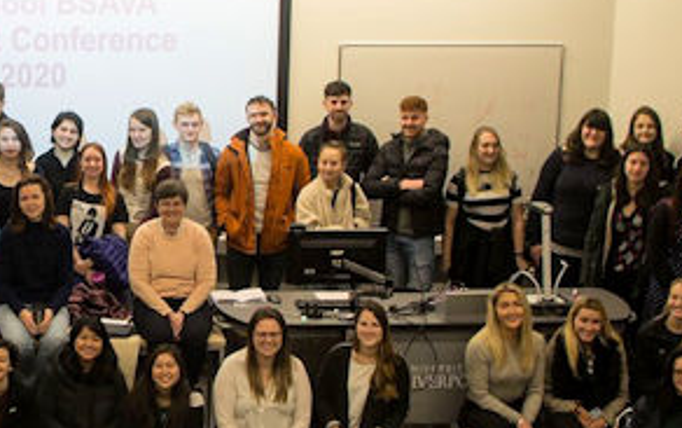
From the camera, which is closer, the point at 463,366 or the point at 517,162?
the point at 463,366

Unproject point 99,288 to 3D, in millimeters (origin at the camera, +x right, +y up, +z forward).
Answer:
(-1138, -352, 7340)

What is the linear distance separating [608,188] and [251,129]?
76.3 inches

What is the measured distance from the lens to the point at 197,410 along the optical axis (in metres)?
6.53

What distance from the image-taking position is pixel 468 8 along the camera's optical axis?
9.62m

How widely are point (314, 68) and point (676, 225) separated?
265 cm

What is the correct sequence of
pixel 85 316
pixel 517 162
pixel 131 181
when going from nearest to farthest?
pixel 85 316, pixel 131 181, pixel 517 162

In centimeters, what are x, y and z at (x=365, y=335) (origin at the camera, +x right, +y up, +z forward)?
(10, -50, 643)

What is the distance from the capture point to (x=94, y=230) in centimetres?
771

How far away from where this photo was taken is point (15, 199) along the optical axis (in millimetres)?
7290

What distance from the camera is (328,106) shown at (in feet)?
28.9

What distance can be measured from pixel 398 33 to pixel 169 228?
9.43ft

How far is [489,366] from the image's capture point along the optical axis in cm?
676

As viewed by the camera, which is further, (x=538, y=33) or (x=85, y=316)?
(x=538, y=33)

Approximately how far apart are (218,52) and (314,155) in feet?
3.42

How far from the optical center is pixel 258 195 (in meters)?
8.53

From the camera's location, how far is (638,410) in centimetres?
658

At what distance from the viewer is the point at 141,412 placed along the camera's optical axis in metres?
6.32

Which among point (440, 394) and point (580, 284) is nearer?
point (440, 394)

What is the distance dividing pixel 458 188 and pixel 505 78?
118cm

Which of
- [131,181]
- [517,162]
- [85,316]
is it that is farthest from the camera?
[517,162]

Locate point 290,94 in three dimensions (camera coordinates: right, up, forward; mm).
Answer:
(-307, 727, 9563)

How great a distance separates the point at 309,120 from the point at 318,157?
108 centimetres
